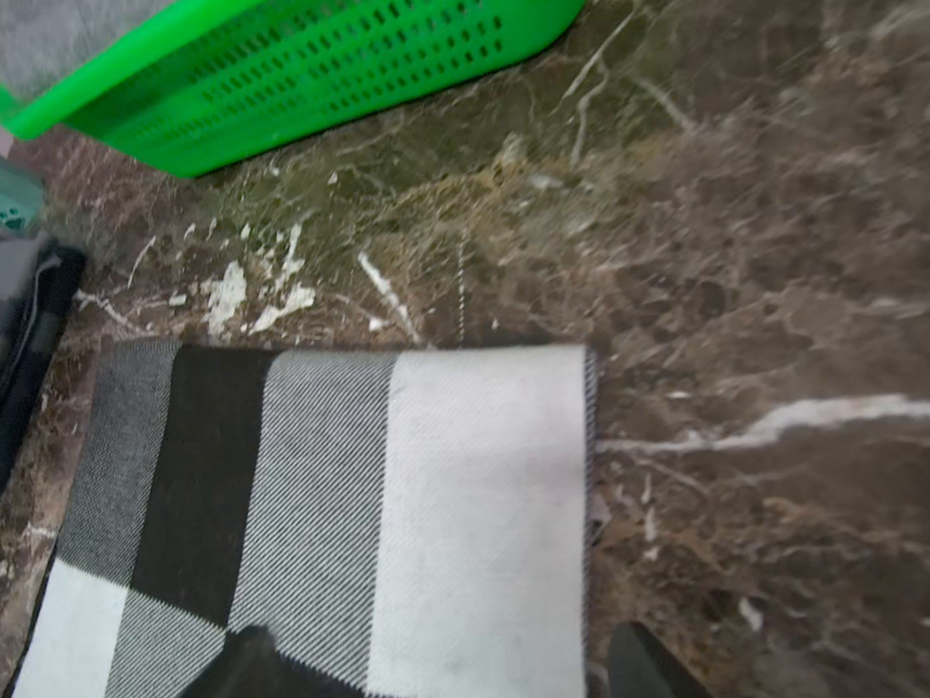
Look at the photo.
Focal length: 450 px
What distance is the green basket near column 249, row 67 from the robot's fingertips, in centimetres?
Answer:
25.2 cm
